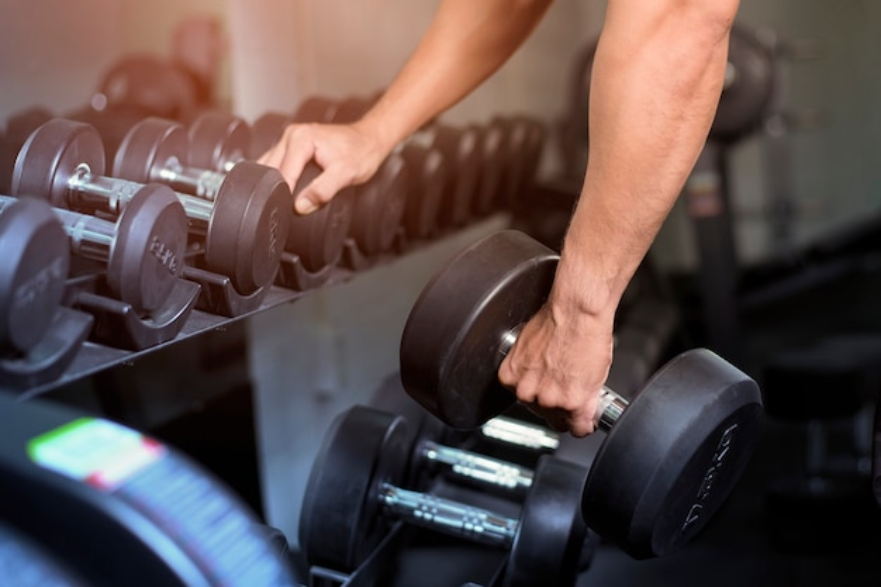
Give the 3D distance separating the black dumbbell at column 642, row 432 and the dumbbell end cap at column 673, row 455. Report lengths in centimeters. 2.9
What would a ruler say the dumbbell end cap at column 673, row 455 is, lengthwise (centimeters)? 16.2
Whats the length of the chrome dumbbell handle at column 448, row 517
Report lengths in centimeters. 12.8
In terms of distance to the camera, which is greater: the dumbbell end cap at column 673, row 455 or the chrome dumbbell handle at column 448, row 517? chrome dumbbell handle
